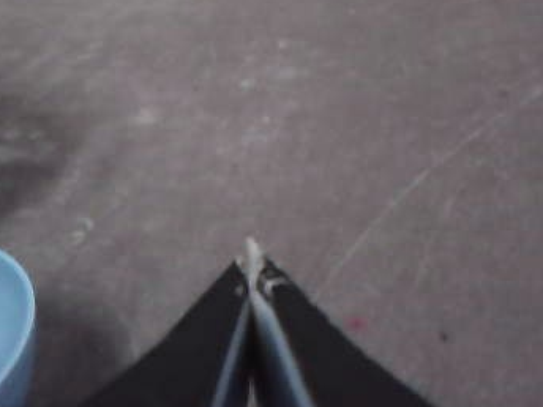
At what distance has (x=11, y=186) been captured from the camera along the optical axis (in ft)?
1.421

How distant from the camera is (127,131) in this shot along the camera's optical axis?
487 millimetres

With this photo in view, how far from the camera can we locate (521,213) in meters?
0.388

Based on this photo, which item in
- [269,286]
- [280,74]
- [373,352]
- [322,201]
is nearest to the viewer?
[269,286]

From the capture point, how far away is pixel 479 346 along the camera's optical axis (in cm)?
31.2

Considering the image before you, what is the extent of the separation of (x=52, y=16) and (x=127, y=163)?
31.6 cm

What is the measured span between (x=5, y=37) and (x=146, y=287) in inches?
15.81

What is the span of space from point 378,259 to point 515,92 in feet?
0.718

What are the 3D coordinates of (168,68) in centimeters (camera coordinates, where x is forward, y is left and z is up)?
(57.3, 8.5, 11.1)

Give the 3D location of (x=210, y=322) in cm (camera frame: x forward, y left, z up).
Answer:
(10.4, 0.9, -1.7)

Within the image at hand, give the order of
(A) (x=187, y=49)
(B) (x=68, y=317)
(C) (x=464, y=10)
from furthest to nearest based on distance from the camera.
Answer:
(C) (x=464, y=10)
(A) (x=187, y=49)
(B) (x=68, y=317)

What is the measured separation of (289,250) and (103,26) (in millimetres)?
388

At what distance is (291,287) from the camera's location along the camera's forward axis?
0.120 metres

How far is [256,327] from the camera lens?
0.114m

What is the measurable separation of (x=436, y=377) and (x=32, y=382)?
16.7 centimetres

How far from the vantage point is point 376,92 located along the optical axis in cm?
52.0

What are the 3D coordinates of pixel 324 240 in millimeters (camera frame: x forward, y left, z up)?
(376, -28, -19)

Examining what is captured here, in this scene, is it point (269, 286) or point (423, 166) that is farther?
point (423, 166)

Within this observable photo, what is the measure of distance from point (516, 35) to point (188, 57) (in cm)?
27.8

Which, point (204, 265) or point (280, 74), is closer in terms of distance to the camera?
point (204, 265)

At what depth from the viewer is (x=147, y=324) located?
33.1cm

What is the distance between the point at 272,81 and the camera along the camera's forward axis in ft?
1.786

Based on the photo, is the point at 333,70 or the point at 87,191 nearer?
the point at 87,191
